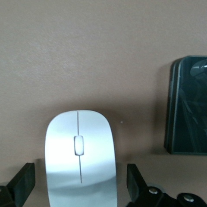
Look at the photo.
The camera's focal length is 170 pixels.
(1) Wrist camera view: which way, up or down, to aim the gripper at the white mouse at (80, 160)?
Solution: up
